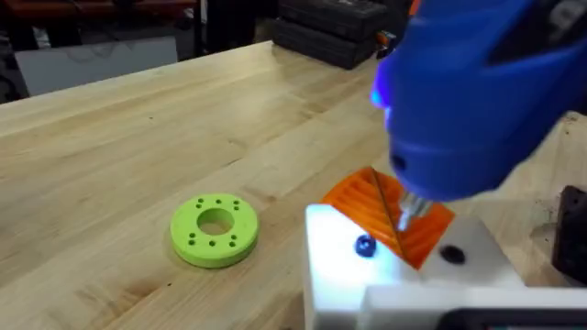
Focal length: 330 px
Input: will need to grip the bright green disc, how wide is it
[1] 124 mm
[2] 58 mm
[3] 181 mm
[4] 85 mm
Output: [4]
